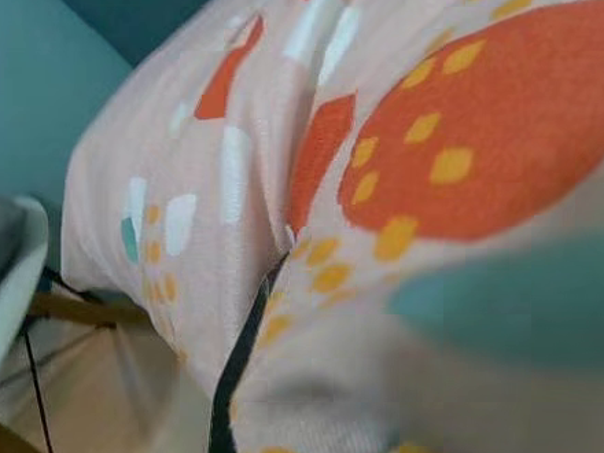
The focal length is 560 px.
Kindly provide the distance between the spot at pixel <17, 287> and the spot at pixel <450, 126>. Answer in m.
0.773 m.
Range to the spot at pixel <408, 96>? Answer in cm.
7.0 cm.
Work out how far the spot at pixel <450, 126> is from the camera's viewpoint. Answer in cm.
6.2 cm.
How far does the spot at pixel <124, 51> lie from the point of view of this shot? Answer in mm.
845 mm.
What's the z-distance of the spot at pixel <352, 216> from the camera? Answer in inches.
2.7 in.
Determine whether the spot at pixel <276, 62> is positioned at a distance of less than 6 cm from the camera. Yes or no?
No.
